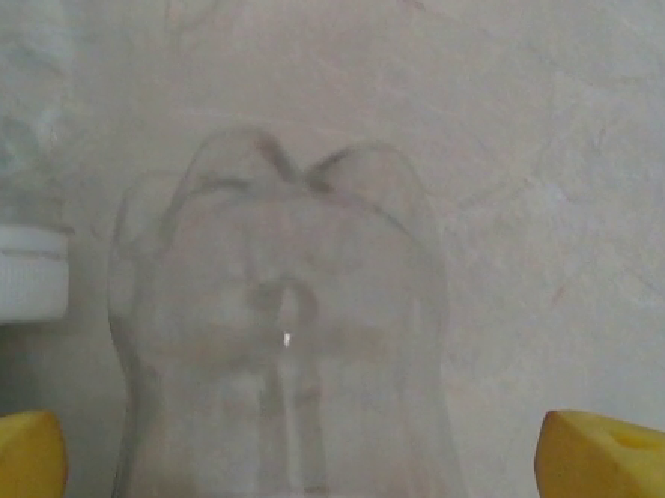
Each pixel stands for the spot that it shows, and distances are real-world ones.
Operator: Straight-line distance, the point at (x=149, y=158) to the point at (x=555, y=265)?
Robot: 110 millimeters
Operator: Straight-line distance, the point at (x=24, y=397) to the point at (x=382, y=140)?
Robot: 108 millimeters
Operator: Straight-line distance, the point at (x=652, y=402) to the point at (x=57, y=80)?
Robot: 161 millimeters
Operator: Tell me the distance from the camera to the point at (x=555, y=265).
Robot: 162 millimeters
